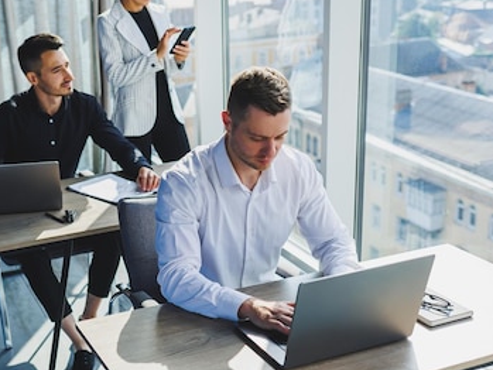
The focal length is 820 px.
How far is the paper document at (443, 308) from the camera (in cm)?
201.4
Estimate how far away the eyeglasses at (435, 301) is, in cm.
204.7
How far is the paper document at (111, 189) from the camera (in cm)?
312.1
